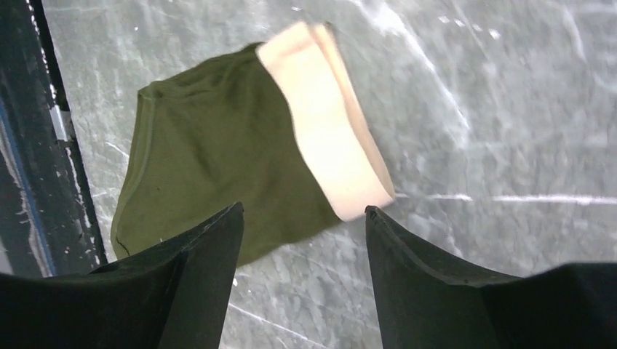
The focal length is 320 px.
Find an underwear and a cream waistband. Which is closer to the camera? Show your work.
Underwear: at (251, 136), depth ≈ 22.3 cm
Cream waistband: at (298, 56), depth ≈ 19.8 cm
Depths: 19.8 < 22.3
Closer to the camera: cream waistband
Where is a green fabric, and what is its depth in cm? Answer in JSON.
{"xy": [215, 153], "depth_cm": 23.1}
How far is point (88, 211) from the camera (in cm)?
29.2
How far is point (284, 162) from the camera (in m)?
0.221
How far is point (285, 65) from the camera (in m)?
0.201
